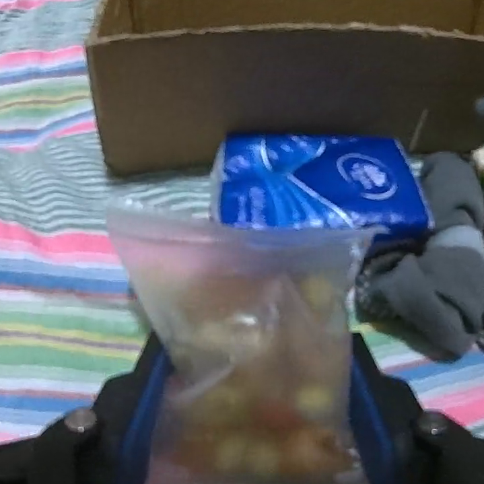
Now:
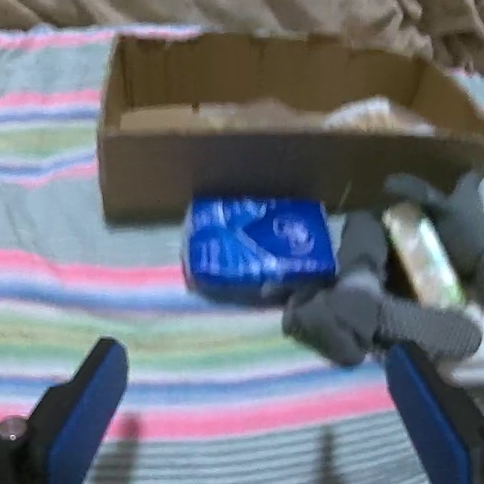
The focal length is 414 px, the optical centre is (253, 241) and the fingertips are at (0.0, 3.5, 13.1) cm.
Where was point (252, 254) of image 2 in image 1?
[311, 205]
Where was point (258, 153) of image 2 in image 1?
[309, 73]
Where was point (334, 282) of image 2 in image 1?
[426, 240]
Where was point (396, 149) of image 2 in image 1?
[480, 68]
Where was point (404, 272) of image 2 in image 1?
out of view
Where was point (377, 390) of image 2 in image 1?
out of view
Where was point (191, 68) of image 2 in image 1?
out of view
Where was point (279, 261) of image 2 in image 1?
[348, 213]
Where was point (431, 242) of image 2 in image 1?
out of view
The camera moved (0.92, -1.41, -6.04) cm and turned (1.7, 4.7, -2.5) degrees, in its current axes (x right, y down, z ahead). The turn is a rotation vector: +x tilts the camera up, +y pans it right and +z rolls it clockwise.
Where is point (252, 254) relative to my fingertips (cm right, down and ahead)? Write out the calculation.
In image 1: (311, 205)
Lens distortion: small
With the camera's turn undone = (311, 205) rotated by (-1.7, -4.7, 2.5) degrees = (278, 219)
Parallax in y = 219 − 254 = -35 px
Pixels from centre = 219 − 241 = -22 px
Depth = (focal length × move down − pixels from centre × move ahead) / parallax = (414 × (-1.41) − (-22) × (-6.04)) / (-35) = (-583.74 − 132.88) / (-35) = -716.62 / (-35) = 20.5 cm
Right of the camera = (x − centre x) × depth / focal length = (252 − 253) × 20.5 / 414 = 0.0 cm
Down from the camera = (y − centre y) × depth / focal length = (254 − 241) × 20.5 / 414 = 0.6 cm
From the fingertips = (right, down, depth) − fingertips = (0.0, 0.6, 20.5) − (0.0, 3.5, 13.1) = (0.0, -2.9, 7.4) cm
Would the fingertips close on that exact spot? no
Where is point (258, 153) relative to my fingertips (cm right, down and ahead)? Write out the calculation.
In image 1: (309, 73)
Lens distortion: too large to triangulate
Estimated depth ≈ 20.8 cm
Right of the camera = (x − centre x) × depth / focal length = (258 − 253) × 20.8 / 414 = 0.3 cm
Down from the camera = (y − centre y) × depth / focal length = (153 − 241) × 20.8 / 414 = -4.4 cm
From the fingertips = (right, down, depth) − fingertips = (0.3, -4.4, 20.8) − (0.0, 3.5, 13.1) = (0.3, -7.9, 7.7) cm
Would the fingertips close on that exact spot? no
